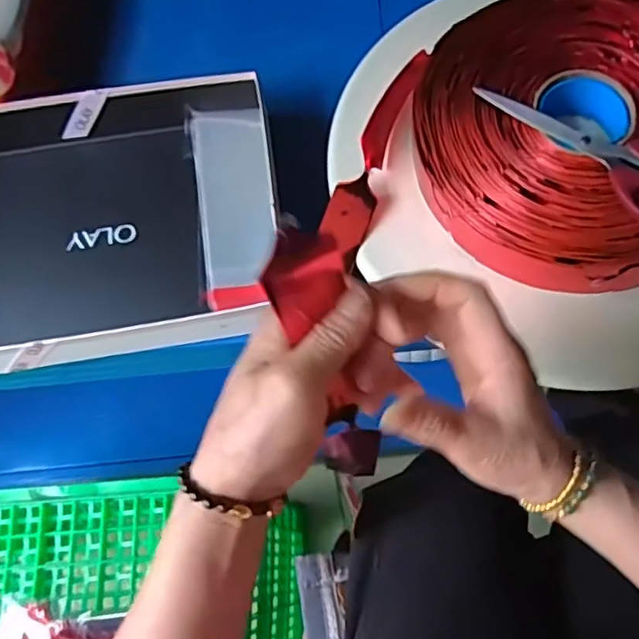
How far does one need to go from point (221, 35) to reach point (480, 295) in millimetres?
478

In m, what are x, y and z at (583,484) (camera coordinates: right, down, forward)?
(0.135, 0.084, 0.279)

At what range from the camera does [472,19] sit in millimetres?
514

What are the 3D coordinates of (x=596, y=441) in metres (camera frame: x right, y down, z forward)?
(0.290, 0.126, 0.571)

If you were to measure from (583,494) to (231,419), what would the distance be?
178 millimetres

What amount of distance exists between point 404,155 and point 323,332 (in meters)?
0.283

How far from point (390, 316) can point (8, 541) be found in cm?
62.5

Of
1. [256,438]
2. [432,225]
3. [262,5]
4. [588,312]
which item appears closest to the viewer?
[256,438]

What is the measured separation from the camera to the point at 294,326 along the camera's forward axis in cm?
27.2

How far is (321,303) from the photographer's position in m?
0.278

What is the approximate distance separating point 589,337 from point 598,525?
189 millimetres

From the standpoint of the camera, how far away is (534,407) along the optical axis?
28.0 cm

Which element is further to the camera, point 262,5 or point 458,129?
point 262,5

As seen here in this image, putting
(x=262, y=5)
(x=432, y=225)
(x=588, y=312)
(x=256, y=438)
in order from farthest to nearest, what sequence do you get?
(x=262, y=5) → (x=432, y=225) → (x=588, y=312) → (x=256, y=438)

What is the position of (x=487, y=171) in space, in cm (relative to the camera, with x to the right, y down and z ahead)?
(13.2, -11.3, 44.9)

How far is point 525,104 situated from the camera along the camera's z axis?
18.32 inches

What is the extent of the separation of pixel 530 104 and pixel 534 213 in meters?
0.098

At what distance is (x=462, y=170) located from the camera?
0.452 meters

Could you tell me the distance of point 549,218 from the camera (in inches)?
16.79

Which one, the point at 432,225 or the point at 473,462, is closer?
the point at 473,462

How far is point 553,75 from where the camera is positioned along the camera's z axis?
0.476 m

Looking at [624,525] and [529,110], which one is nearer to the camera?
[624,525]

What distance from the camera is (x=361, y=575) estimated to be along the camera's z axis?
53.2 centimetres
